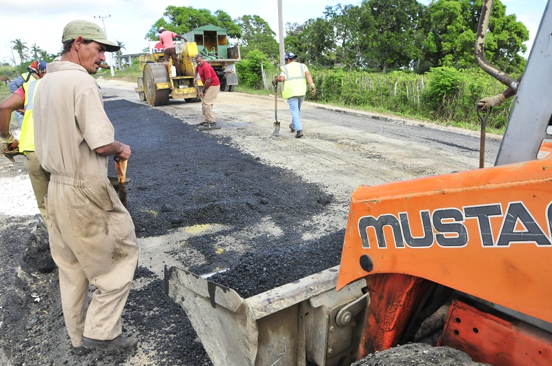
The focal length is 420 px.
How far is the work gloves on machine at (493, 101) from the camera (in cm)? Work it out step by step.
Opposite edges: (477, 105), (505, 98)
True size ≈ 11.8 cm
Size in pixels = √((505 - 477)² + (105 - 98)²) = 29 px
Depth = focal length × true size / size in pixels = 420 × 11.8 / 29 = 170.9 cm
